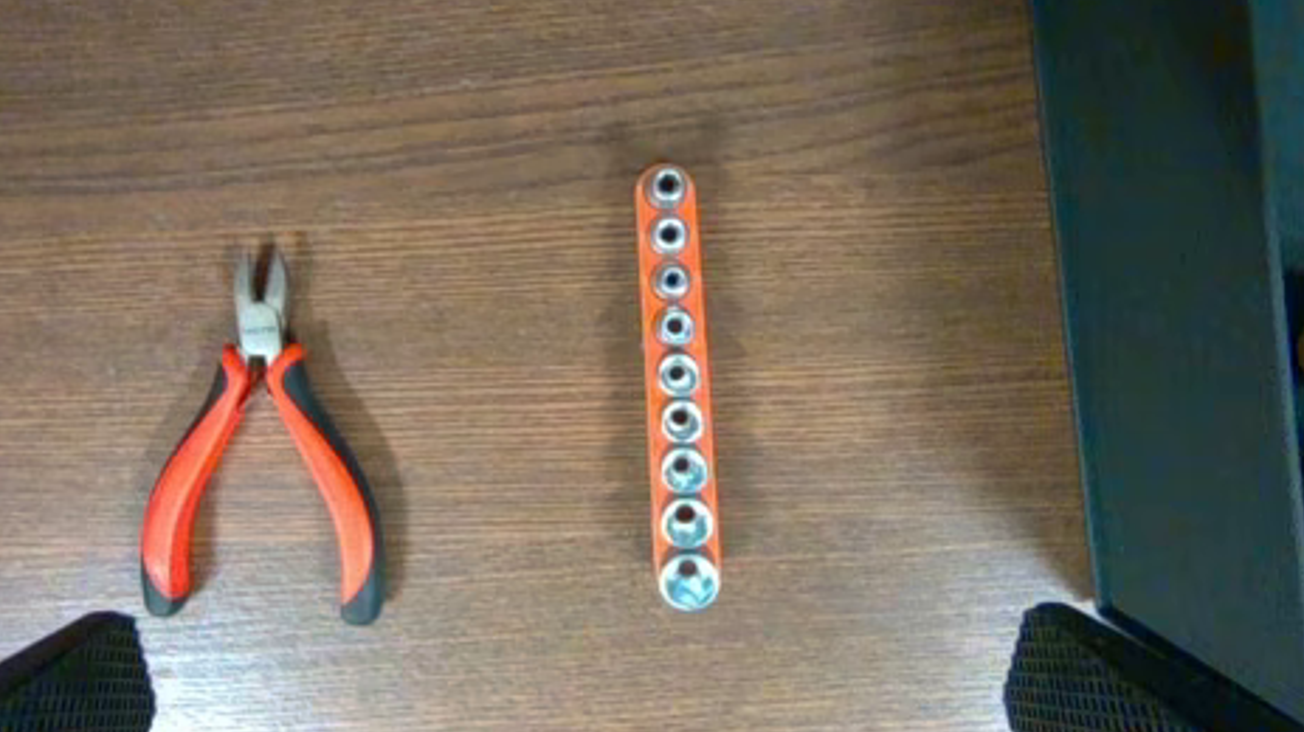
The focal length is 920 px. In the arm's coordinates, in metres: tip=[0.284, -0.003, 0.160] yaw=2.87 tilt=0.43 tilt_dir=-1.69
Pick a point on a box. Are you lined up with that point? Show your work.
Box: pixel (1299, 232)
Where the gripper would land: (621, 436)
Error right in the image ~ 0.187 m
Error up in the image ~ 0.060 m
Image right, in the arm's axes = (cos(yaw), sin(yaw)) = (cos(2.87), sin(2.87)) = (-0.963, 0.268)
Image up, in the arm's axes = (-sin(yaw), cos(yaw)) = (-0.268, -0.963)
Move = error right * image right + error up * image up = 0.187 * (-0.963, 0.268) + 0.060 * (-0.268, -0.963) = (-0.196, -0.008) m
Target = tip + move = (0.284, -0.003) + (-0.196, -0.008) = (0.088, -0.011) m
Length of the move = sqrt((-0.196)**2 + (-0.008)**2) = 0.196 m
Lined up (within 0.02 m)? 0.196 >= 0.02, so no
